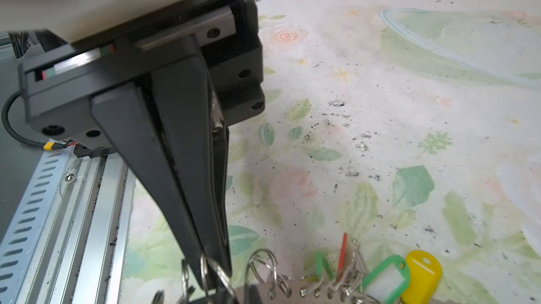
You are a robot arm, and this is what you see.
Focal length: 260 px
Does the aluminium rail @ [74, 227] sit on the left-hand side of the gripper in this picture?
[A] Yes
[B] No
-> [A] Yes
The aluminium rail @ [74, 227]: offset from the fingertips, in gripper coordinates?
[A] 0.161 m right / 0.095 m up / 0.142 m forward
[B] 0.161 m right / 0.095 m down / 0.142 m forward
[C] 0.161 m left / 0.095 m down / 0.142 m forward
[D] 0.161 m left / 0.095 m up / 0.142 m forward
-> [C] 0.161 m left / 0.095 m down / 0.142 m forward
